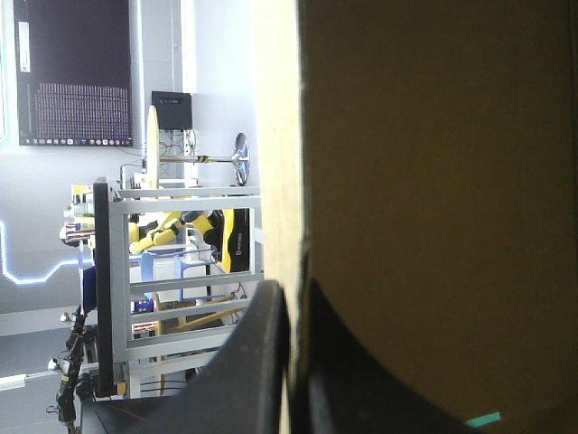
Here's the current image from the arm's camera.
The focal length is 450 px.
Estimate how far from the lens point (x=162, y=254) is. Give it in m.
5.20 metres
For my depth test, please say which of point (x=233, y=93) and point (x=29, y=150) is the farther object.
point (x=29, y=150)
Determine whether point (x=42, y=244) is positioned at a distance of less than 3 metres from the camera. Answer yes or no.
no
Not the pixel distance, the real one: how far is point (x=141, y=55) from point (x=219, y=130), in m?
2.51 metres
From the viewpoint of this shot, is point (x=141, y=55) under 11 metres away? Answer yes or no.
yes
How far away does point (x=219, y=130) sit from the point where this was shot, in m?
5.02 metres
